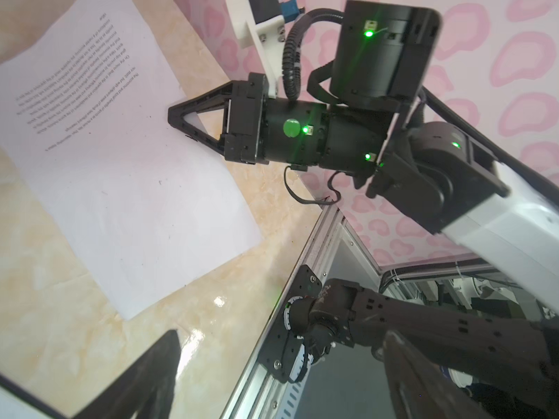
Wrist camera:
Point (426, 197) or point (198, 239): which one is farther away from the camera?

point (198, 239)

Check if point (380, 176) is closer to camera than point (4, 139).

yes

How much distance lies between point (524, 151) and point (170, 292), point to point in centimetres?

61

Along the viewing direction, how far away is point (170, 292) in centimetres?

32

